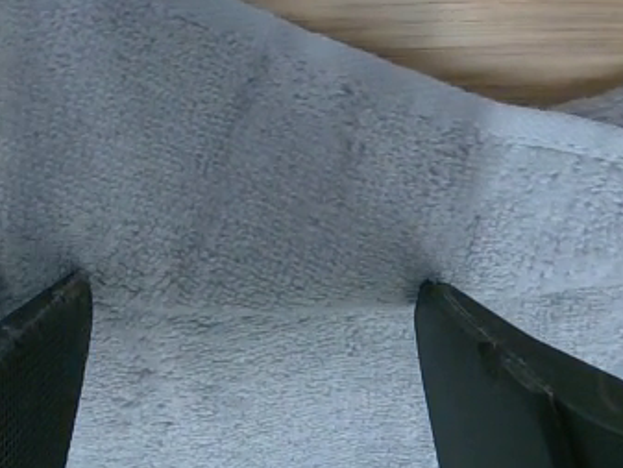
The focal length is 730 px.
The distance separating the light grey towel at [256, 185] from the fingertips is 2.3 cm.
